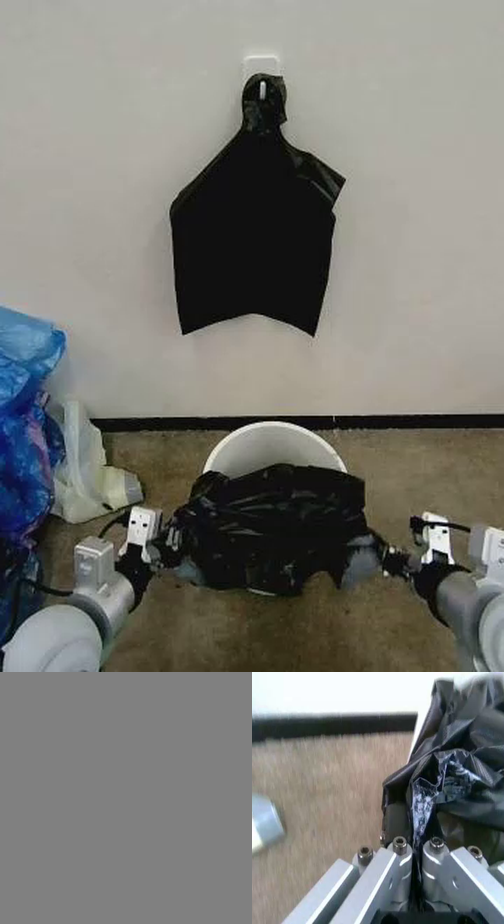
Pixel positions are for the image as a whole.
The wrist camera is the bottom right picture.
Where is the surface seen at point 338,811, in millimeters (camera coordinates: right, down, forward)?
(-85, 23, 383)

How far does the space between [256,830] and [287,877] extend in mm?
78

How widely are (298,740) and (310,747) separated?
34 mm

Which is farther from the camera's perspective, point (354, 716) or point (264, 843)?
point (354, 716)

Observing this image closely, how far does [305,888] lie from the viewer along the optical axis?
31.0 cm

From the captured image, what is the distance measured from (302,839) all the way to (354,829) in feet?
0.326

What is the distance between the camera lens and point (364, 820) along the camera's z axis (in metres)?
0.384

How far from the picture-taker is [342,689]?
0.405 metres

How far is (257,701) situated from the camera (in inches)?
14.79

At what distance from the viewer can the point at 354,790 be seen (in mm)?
412

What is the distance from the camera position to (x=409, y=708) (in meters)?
0.485

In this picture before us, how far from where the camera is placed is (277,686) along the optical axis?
367mm

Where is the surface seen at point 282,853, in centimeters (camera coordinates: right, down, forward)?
(-17.7, 7.6, 32.9)

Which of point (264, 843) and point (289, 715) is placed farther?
point (289, 715)

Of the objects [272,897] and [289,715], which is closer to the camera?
[272,897]

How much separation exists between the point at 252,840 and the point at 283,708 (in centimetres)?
22.6

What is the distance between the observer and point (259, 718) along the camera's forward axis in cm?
39.8
